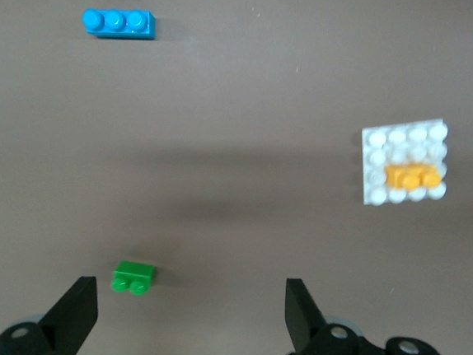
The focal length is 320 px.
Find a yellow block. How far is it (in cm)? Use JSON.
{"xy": [409, 176], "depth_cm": 48.1}
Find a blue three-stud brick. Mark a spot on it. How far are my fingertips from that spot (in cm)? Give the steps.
Where the fingertips would meet: at (192, 284), depth ~ 16.4 cm
Blue three-stud brick: at (105, 24), depth ~ 45.8 cm
Forward = object depth - fingertip depth = 45.8 - 16.4 = 29.4 cm
Right of the fingertips ~ -14.5 cm
Down from the fingertips ~ -26.4 cm
Total distance = sqrt(forward**2 + right**2 + down**2) = sqrt(29.4**2 + (-14.5)**2 + (-26.4)**2) = 42.1 cm
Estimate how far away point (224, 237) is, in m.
0.564
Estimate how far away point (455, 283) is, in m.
0.571
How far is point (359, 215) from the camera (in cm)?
54.9
